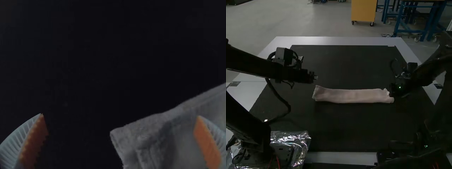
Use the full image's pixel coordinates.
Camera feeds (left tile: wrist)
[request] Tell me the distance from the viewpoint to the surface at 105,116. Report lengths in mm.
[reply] 233
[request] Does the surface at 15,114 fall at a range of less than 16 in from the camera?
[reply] Yes.
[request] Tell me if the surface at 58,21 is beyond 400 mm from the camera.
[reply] No.
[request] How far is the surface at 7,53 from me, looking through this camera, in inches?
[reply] 9.7
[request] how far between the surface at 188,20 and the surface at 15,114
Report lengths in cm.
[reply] 27.6
